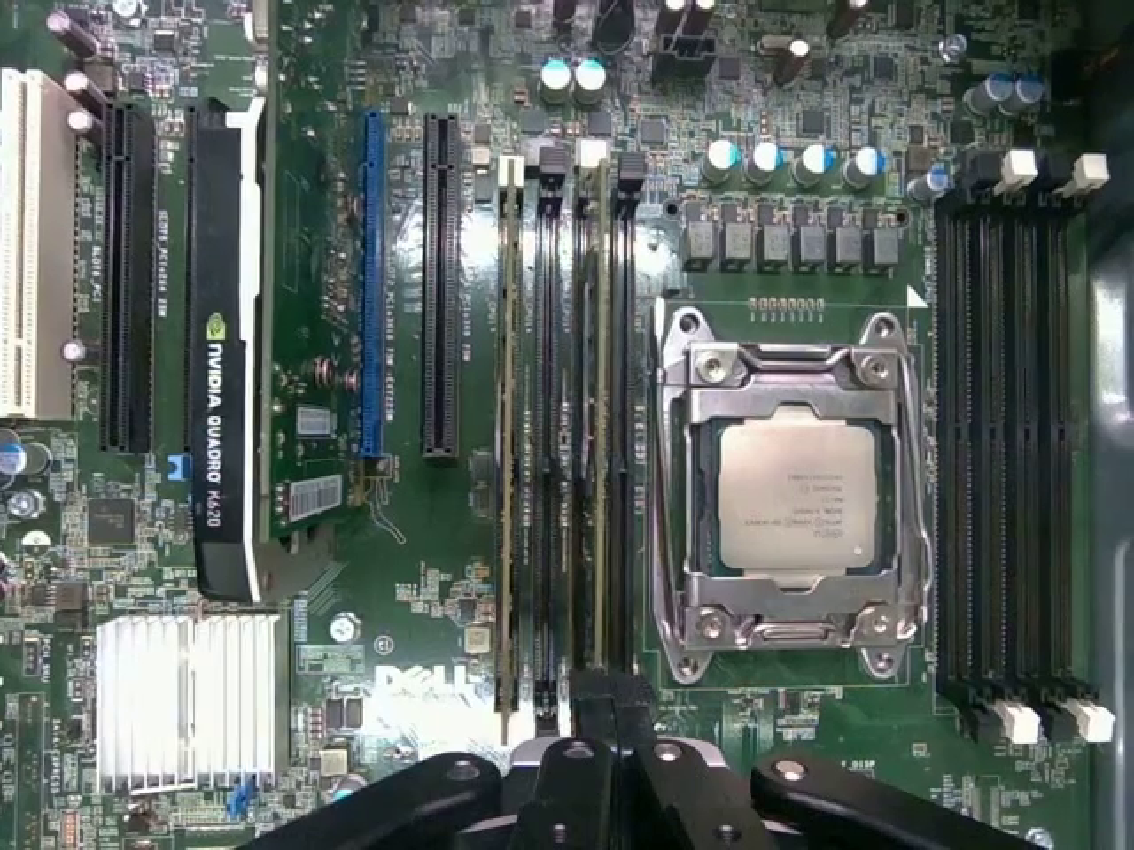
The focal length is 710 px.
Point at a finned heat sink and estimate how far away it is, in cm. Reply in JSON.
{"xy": [186, 700], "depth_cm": 17.5}
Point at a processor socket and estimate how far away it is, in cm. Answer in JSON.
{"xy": [798, 498], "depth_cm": 18.9}
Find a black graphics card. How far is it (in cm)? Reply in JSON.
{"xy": [227, 355], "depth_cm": 11.9}
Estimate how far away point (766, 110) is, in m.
0.20
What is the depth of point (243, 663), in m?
0.18
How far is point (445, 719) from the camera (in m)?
0.19
